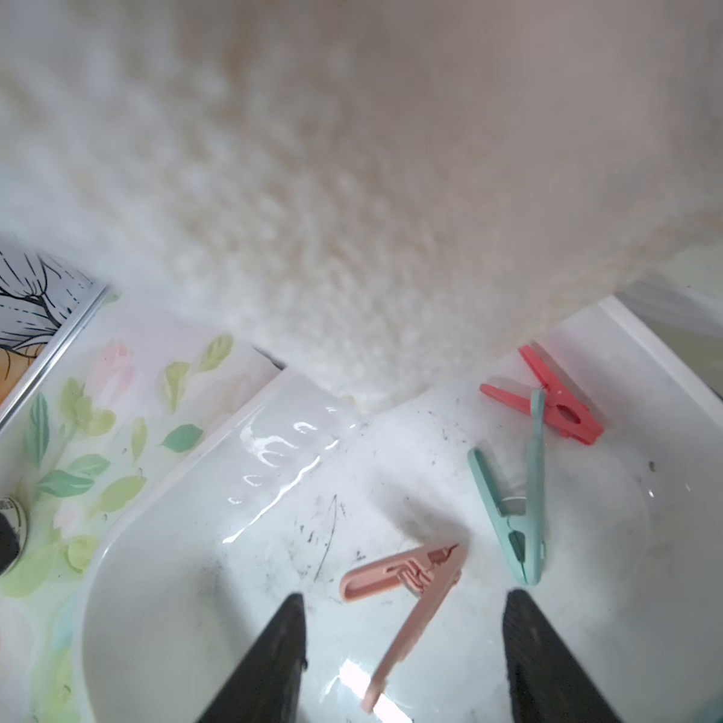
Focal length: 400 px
what depth is the red clip at (569, 417) at
Reply in plain English.
Answer: About 7.3 inches.
What's the spacing between the jaw tips and the pink clothespin at (424, 568)? Reply in plain English.
Answer: I'd put it at 3.9 inches.
L/R offset to the red clip at (569, 417) from the tips? Reply in plain English.
Answer: Should be 2.9 inches to the right.
